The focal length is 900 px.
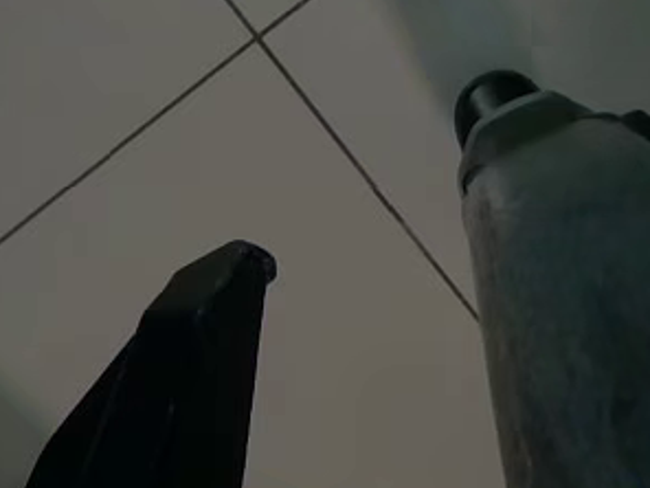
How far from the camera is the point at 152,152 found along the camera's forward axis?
0.634 metres

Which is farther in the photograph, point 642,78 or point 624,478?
point 642,78

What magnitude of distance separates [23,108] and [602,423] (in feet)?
1.886

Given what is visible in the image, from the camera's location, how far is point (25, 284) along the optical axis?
68.1cm

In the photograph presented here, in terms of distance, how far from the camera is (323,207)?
2.090ft

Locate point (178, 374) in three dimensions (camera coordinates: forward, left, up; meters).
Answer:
(0.084, 0.013, -0.012)

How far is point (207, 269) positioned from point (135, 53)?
1.759 feet

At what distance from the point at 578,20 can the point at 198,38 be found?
256mm

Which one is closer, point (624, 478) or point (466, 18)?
point (624, 478)

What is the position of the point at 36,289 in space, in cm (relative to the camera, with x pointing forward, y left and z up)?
(68.1, 21.0, -3.1)

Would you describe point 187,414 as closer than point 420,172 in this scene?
Yes

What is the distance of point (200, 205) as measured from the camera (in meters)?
0.645

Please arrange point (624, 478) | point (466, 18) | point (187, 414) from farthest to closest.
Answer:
point (466, 18) → point (624, 478) → point (187, 414)

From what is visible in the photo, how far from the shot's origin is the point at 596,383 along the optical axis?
0.130m

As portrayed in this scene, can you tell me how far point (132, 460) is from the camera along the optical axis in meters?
0.076

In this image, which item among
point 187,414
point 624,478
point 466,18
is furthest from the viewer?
point 466,18

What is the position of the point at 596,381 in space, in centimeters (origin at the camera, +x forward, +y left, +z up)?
(13.0, -4.0, -2.0)

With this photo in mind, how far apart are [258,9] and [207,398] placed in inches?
21.00

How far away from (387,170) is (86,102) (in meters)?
0.212

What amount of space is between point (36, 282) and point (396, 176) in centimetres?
27.5

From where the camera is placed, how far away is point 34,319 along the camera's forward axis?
690mm

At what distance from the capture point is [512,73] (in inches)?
23.34

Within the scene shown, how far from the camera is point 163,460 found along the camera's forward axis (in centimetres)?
7.8
